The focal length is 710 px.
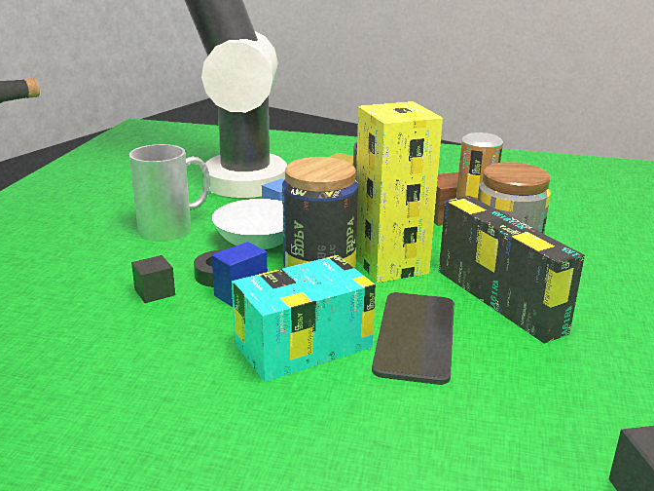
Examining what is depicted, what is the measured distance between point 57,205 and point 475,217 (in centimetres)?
62.0

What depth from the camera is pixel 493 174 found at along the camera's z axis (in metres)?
0.818

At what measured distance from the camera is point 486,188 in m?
0.824

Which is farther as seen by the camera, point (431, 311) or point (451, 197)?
point (451, 197)

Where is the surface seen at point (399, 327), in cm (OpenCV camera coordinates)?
(7.6, 8.6, 74.1)

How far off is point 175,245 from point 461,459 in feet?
1.632

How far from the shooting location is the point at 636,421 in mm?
624

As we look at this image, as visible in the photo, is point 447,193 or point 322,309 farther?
point 447,193

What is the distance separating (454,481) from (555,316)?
24.1cm

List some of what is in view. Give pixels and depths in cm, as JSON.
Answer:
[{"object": "box", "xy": [303, 316], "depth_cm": 65.9}, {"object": "jar", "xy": [319, 210], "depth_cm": 79.9}, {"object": "phone", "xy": [416, 339], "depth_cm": 72.2}, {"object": "bowl", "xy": [251, 222], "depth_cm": 97.2}]

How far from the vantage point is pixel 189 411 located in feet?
2.063

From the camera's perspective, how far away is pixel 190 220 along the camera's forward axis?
0.966 meters

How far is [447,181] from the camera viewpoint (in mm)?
997

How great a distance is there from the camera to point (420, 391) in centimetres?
65.9

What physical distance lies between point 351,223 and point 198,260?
19.0cm

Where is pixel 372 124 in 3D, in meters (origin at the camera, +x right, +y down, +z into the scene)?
(0.051, -0.135, 0.789)

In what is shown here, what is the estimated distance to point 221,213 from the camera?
946 millimetres

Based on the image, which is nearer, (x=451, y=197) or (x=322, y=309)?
(x=322, y=309)
